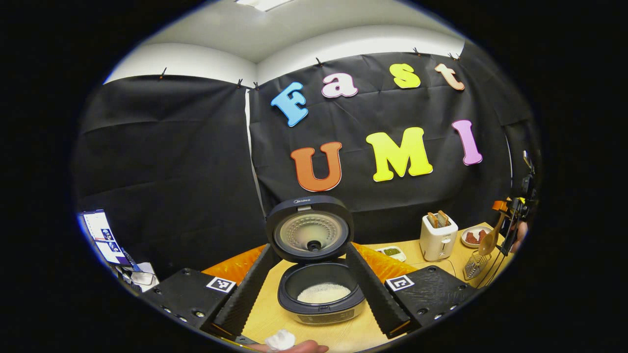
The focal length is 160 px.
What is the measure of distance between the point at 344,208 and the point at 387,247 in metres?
0.446

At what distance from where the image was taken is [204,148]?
30.17 inches

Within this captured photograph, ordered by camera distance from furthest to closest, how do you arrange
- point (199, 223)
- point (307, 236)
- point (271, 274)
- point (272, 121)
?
point (272, 121), point (199, 223), point (271, 274), point (307, 236)

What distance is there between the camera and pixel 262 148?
3.455ft

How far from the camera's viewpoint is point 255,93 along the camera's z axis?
104.6 centimetres

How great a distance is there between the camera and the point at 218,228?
2.461 feet

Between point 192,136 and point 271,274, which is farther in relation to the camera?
point 192,136

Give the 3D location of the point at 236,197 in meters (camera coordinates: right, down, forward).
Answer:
(-0.477, 0.150, 0.896)

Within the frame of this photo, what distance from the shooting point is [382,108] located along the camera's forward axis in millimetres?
745

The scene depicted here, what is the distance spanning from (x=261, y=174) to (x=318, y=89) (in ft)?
2.497

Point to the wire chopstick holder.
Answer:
[472, 270]

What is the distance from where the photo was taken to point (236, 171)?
93.2 centimetres

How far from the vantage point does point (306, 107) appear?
3.061ft

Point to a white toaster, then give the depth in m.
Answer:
(438, 238), 0.336 m

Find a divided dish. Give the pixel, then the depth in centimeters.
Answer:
(391, 252), 51.6 centimeters

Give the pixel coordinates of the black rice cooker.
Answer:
(321, 304)

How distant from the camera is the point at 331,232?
0.375 meters

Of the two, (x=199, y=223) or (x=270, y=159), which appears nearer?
(x=199, y=223)

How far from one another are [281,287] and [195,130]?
3.222ft

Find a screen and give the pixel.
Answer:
(100,235)

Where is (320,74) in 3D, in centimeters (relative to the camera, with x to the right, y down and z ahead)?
(5.6, -80.9, 88.3)

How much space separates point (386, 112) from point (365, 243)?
833 millimetres
